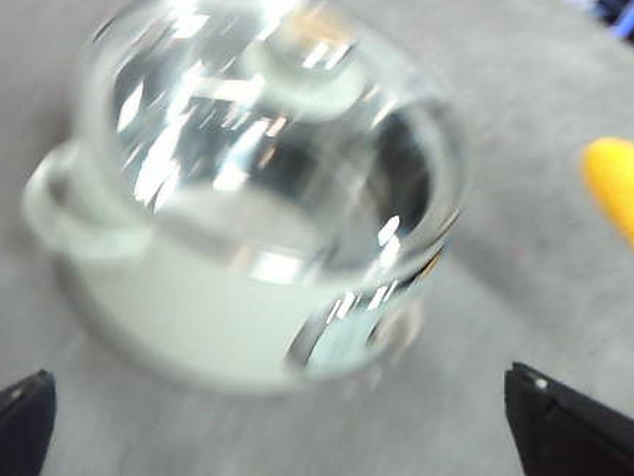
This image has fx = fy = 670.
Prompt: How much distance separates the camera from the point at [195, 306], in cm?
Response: 35 centimetres

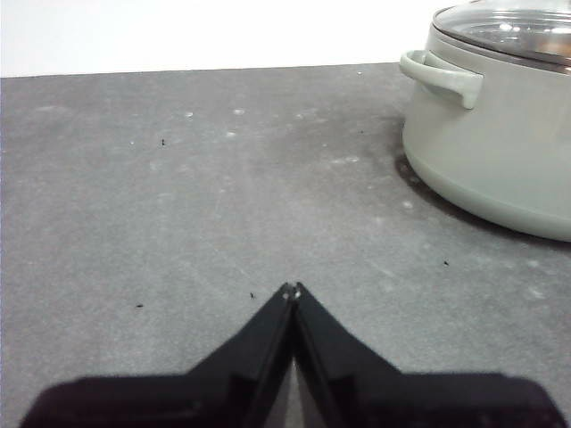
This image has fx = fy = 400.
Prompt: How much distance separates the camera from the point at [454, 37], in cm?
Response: 30 centimetres

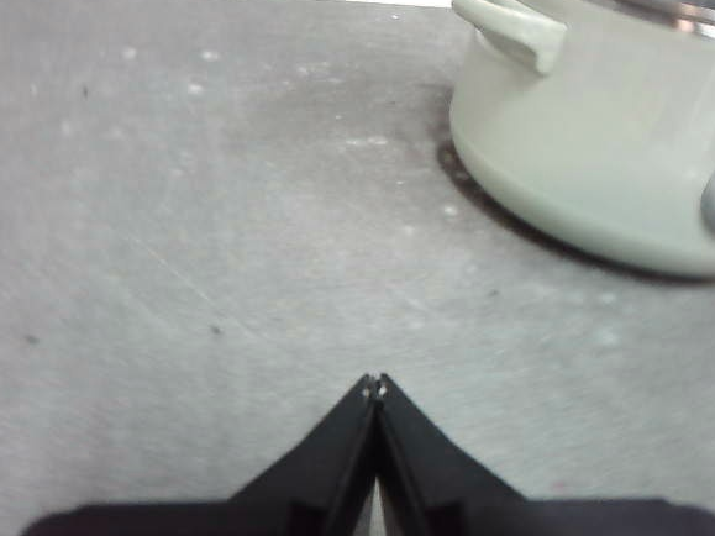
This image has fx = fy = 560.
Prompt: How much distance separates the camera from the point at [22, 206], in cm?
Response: 30 centimetres

